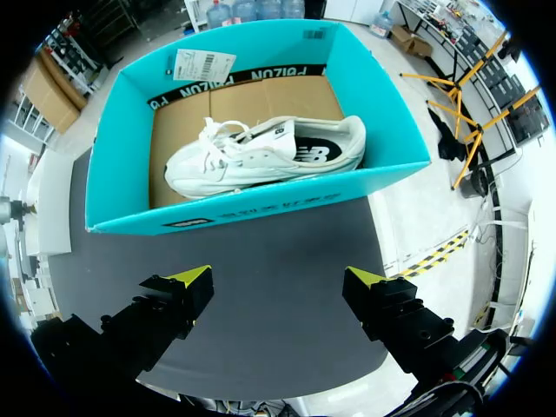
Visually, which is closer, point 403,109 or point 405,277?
point 403,109

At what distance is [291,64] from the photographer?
0.952 feet

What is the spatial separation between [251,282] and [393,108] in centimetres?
32.2

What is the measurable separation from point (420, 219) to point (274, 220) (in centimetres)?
131.3

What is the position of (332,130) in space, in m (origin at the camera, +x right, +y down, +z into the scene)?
(0.071, -0.096, 0.221)

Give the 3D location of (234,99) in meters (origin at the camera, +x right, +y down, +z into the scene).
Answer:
(-0.088, -0.209, 0.318)

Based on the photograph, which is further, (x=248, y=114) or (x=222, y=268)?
(x=248, y=114)

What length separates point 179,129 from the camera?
0.303m

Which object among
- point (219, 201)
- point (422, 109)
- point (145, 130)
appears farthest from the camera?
point (422, 109)

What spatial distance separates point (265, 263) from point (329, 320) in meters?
0.151

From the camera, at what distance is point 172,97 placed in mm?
299

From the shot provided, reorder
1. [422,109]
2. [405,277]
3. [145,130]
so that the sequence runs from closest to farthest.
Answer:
[145,130], [405,277], [422,109]

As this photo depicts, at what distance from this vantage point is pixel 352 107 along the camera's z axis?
0.271 m

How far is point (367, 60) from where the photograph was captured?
0.180m

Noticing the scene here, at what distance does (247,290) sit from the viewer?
0.268 metres

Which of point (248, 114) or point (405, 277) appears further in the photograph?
point (405, 277)

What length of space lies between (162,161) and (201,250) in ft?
0.602

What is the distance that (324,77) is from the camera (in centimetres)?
32.6

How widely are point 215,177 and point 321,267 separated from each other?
0.206m

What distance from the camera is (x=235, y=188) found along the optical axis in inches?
8.79

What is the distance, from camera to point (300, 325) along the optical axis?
0.258 metres

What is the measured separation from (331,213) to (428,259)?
4.435ft

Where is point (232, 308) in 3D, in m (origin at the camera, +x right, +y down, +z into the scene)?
(-0.076, 0.172, 0.262)
